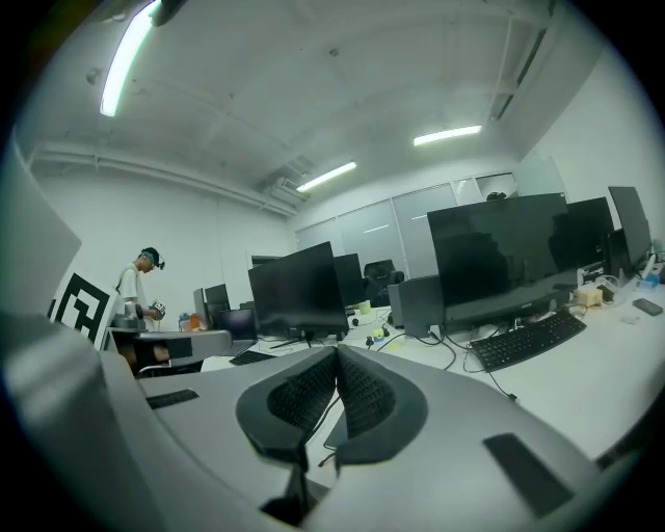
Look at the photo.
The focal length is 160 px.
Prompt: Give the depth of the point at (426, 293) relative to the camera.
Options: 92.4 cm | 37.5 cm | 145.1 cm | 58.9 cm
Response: 58.9 cm

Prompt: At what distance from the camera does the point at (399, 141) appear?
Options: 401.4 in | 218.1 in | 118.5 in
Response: 118.5 in

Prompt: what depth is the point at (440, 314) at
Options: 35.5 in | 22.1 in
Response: 22.1 in

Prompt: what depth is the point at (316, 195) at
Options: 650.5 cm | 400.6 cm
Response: 400.6 cm

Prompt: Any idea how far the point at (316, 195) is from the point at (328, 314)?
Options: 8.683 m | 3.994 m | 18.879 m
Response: 3.994 m

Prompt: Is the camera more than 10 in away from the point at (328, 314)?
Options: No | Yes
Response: Yes

